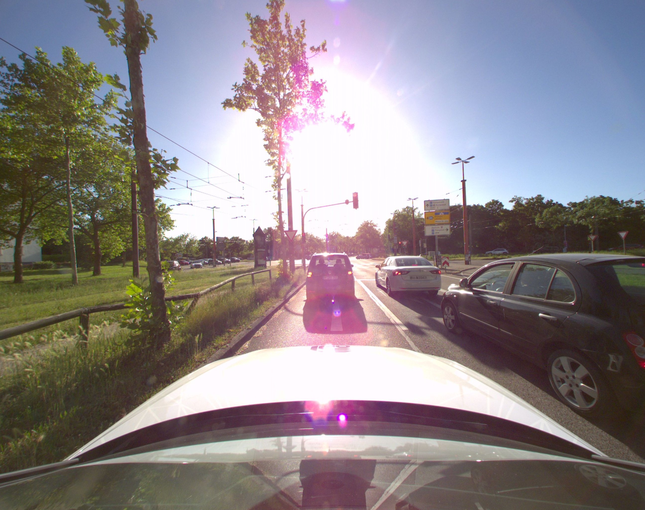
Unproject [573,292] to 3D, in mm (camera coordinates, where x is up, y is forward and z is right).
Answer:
(-400, 2501, 2551)

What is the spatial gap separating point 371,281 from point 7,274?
41566 mm

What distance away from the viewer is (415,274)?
824cm

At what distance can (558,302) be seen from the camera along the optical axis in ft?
8.57

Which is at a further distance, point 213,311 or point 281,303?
point 281,303

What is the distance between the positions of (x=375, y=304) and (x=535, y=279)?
4478mm

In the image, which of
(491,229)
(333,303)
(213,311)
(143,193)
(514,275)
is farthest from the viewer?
(491,229)

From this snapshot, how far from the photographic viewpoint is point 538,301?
282 centimetres

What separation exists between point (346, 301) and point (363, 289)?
9.19 feet

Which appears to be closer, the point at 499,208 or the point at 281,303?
the point at 281,303

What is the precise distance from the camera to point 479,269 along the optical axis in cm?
410

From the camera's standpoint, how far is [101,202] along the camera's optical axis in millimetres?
23364

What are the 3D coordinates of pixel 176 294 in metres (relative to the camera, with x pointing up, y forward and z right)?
(-1.57, 9.47, -5.89)

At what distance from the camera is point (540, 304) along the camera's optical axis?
274cm

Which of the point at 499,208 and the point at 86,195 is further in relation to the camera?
the point at 499,208

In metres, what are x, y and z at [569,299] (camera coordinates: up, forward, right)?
(-0.46, 2.45, 2.46)

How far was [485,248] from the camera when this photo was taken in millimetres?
64065

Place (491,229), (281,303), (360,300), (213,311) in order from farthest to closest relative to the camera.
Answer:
(491,229) → (360,300) → (281,303) → (213,311)

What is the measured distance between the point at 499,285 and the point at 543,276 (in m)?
0.70

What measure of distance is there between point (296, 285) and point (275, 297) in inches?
138

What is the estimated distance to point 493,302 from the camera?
345 centimetres

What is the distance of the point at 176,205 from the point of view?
16.7 metres

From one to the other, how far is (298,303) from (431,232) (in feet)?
59.7
